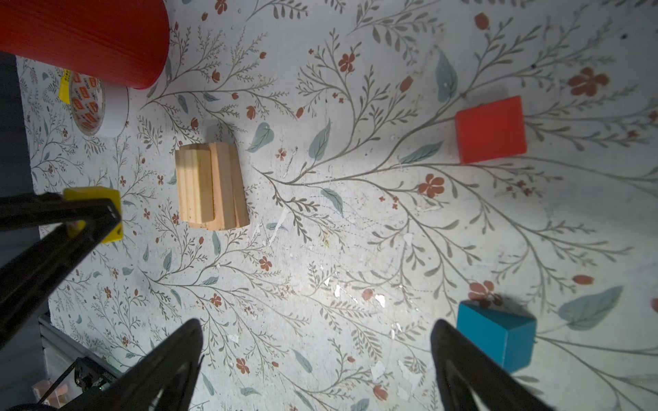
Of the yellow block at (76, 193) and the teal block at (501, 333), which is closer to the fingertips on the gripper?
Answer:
The teal block
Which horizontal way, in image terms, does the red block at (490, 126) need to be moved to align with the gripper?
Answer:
Left
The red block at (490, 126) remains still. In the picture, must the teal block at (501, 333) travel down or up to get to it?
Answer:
Up
